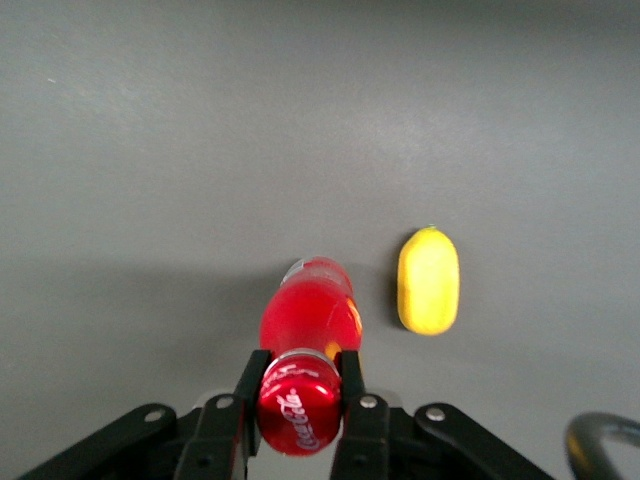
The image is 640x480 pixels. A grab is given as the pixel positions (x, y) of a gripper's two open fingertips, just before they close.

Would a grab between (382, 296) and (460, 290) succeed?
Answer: Yes

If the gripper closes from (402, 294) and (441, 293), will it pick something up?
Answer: No

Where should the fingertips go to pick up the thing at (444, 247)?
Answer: [[384, 277], [460, 278]]

